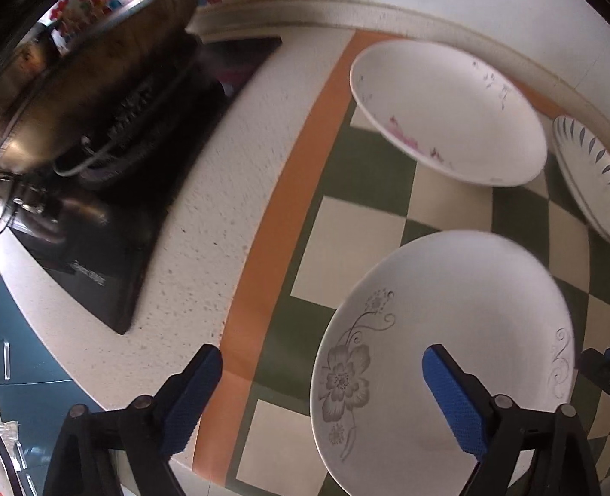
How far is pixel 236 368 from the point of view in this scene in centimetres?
21.5

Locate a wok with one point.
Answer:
(74,78)

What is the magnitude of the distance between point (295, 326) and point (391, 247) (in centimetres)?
11.1

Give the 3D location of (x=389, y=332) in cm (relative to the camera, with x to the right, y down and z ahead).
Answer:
(6.4, 6.4, 18.5)

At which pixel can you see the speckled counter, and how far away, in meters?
(216, 194), 0.272 meters

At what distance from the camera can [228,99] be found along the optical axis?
1.038 ft

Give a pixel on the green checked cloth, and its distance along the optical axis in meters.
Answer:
(375,168), 0.257 meters

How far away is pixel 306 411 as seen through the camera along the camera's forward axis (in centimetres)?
19.8

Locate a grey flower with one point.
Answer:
(345, 382)

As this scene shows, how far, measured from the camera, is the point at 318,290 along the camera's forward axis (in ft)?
0.748

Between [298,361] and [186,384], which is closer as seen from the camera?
[186,384]

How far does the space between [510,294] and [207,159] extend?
1.127ft

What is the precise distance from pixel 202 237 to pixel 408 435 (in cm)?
26.8

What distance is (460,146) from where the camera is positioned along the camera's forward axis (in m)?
0.252

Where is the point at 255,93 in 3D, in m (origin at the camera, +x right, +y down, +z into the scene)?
(-0.070, -0.214, 0.316)

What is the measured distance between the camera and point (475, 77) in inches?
9.03

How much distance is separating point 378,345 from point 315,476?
145mm

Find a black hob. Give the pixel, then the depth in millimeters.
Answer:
(117, 220), 278 millimeters

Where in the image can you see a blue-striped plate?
(594,177)

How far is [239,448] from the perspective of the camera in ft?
0.629

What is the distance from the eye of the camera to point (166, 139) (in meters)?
0.288

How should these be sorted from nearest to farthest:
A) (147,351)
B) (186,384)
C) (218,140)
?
(186,384), (147,351), (218,140)

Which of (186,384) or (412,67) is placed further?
(412,67)
